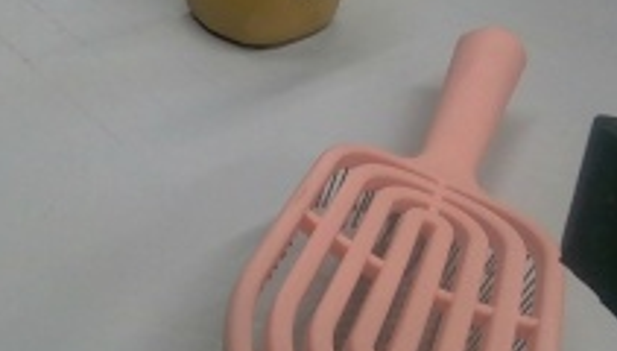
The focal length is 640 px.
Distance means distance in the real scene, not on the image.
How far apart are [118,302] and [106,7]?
7.60 inches

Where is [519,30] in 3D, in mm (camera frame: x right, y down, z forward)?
(118, -83, 383)

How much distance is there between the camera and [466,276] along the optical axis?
172 millimetres

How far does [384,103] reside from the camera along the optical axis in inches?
11.60

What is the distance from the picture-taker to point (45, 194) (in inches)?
8.22

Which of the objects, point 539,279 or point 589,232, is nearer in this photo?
point 589,232

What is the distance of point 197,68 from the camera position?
0.290 m

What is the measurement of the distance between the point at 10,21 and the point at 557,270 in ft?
0.852

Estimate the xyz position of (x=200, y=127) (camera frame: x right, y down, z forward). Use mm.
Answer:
(-45, -20, 256)

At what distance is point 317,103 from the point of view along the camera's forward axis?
28.5 cm

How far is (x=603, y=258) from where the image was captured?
0.297 feet

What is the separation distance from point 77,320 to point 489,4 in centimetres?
32.6

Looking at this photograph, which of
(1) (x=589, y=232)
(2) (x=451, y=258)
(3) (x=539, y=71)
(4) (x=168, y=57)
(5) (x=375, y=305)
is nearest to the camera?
(1) (x=589, y=232)

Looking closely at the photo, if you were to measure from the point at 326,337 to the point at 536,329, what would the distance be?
0.052 m

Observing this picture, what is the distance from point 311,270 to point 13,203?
0.111 m

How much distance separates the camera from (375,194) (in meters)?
0.191

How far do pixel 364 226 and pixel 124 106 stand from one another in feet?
0.425

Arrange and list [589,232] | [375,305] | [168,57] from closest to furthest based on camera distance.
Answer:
[589,232] < [375,305] < [168,57]

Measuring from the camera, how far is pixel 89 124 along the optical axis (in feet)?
0.799

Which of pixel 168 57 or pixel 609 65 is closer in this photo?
pixel 168 57

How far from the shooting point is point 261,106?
0.904 feet

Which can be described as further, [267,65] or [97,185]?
[267,65]

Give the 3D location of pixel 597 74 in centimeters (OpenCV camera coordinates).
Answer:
(15.0, -5.3, 35.8)
